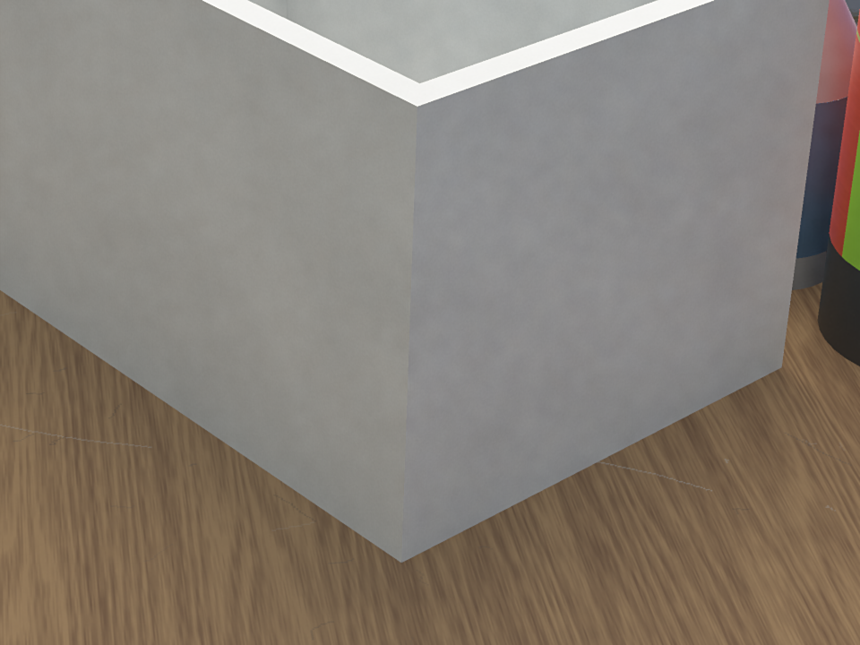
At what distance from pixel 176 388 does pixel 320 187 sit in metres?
0.14

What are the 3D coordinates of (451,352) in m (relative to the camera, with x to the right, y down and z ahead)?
(0.007, 0.010, 0.761)

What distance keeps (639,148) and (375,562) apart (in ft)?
0.55

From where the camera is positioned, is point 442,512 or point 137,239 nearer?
point 442,512

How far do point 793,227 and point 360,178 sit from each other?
8.29 inches

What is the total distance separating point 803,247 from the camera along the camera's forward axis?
3.121 feet

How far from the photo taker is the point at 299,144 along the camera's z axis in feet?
2.47

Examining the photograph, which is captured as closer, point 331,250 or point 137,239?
point 331,250

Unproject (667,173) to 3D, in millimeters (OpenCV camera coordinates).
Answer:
(82, -52, 804)

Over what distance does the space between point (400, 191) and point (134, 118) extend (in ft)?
0.47

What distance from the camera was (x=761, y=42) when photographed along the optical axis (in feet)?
2.66

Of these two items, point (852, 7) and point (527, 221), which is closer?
point (527, 221)

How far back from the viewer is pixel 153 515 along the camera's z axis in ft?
2.65

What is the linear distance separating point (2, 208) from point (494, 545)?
254 millimetres

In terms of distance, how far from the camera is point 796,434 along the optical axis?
86.6cm

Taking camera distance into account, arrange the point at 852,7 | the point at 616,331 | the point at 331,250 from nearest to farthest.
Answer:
the point at 331,250 → the point at 616,331 → the point at 852,7

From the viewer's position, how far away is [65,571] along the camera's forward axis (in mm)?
777

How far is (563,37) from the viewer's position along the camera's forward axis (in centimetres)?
75.1

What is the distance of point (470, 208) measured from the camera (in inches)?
29.07

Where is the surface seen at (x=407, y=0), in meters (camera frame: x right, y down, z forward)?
(-0.010, -0.137, 0.986)

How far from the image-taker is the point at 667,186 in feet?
2.65

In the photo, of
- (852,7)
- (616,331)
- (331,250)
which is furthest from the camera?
(852,7)

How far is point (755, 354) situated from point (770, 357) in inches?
0.44
